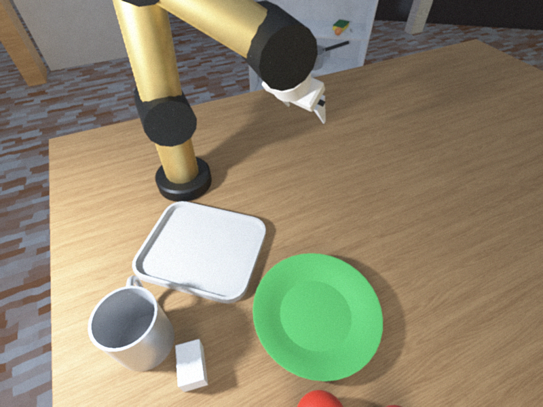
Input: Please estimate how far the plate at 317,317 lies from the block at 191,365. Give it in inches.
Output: 8.1
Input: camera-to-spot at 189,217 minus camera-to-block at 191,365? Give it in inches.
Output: 8.3
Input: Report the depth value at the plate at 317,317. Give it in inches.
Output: 20.1
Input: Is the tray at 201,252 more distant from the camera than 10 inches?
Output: Yes
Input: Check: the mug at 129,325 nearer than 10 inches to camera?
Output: No
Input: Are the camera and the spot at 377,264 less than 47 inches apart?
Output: Yes
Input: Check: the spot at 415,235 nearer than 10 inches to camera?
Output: No
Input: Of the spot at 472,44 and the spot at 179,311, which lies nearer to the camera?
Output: spot at 179,311
